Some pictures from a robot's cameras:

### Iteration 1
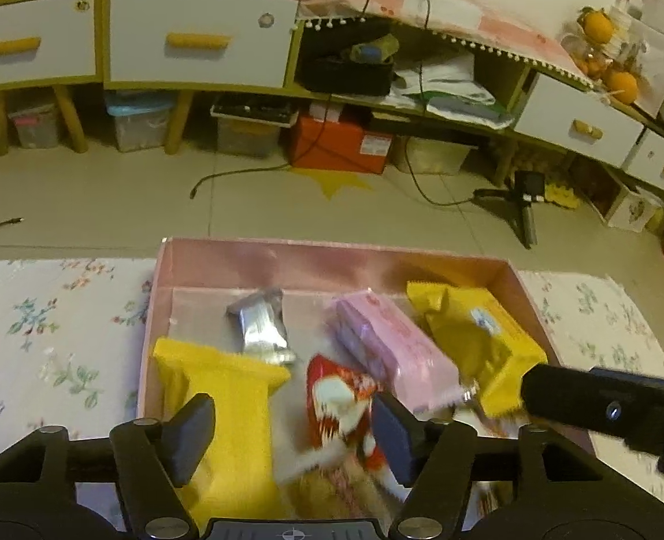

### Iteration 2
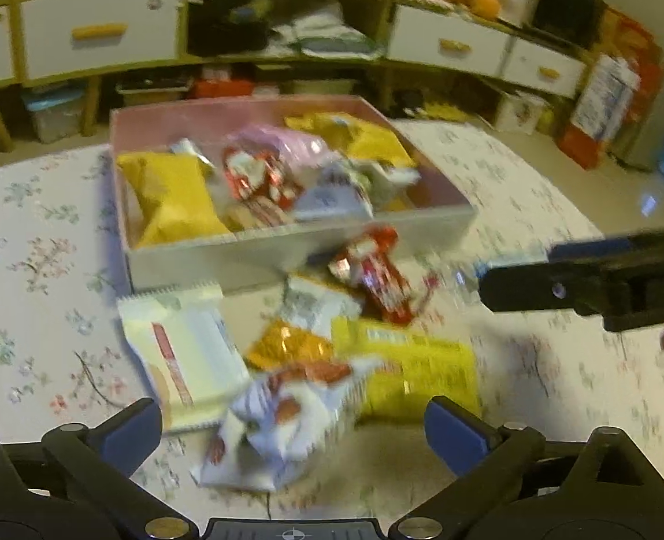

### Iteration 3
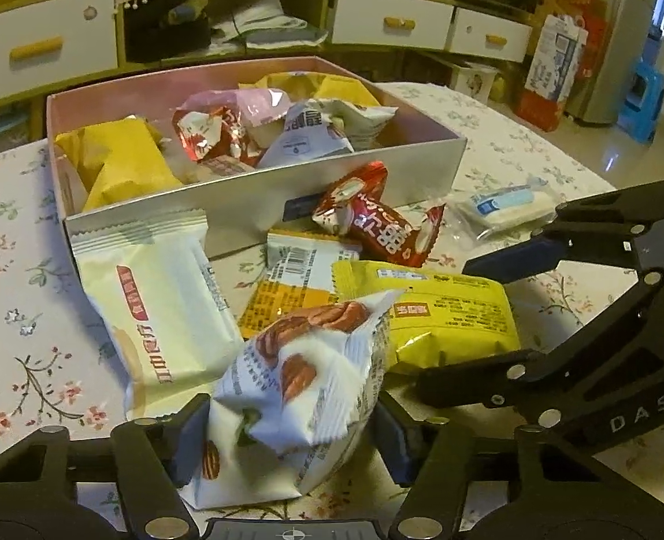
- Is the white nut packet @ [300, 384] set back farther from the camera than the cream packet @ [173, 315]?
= No
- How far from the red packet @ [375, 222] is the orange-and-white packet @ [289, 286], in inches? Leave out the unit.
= 2.2
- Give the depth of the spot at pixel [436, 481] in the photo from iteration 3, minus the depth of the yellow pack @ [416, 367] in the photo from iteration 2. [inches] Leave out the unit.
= -5.8
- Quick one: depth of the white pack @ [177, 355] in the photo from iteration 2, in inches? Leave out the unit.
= 8.5
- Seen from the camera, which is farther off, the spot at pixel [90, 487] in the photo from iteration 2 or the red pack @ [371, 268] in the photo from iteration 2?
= red pack @ [371, 268] in the photo from iteration 2
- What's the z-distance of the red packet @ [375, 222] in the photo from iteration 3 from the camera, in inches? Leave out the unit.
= 8.6
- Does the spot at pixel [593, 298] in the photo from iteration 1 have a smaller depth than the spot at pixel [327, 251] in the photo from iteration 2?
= No
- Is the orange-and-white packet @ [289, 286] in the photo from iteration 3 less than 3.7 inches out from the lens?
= No
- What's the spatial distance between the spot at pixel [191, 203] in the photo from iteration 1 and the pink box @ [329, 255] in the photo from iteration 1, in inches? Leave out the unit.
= 24.9
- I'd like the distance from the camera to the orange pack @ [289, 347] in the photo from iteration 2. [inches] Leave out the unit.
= 9.3
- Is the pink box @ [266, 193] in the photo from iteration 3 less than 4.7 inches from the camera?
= No
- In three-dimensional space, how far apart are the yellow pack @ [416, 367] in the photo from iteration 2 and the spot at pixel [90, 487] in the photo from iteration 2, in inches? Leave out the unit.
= 7.2
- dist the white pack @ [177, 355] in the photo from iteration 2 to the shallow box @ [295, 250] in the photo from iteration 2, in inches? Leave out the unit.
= 3.8
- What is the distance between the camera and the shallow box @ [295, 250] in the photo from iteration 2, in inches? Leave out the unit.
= 10.4
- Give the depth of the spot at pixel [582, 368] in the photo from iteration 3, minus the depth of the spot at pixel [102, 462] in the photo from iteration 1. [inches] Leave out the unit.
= 1.6
